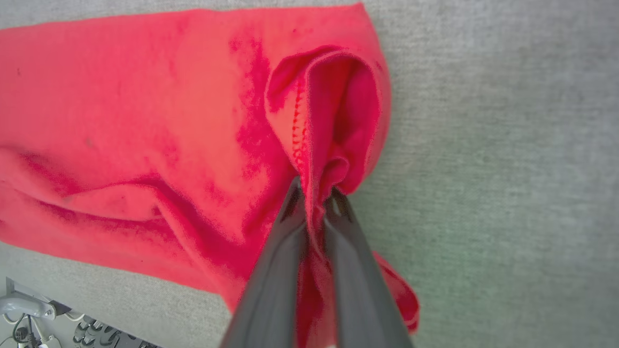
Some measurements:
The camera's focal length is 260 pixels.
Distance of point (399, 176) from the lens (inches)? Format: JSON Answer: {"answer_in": 4.1}
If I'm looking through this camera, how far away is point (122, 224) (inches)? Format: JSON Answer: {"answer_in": 5.8}
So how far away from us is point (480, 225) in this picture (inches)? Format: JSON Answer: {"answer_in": 3.8}
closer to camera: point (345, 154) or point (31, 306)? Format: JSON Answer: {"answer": "point (345, 154)"}
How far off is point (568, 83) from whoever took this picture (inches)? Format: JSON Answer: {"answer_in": 3.3}
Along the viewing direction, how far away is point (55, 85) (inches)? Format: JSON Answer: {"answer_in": 5.9}
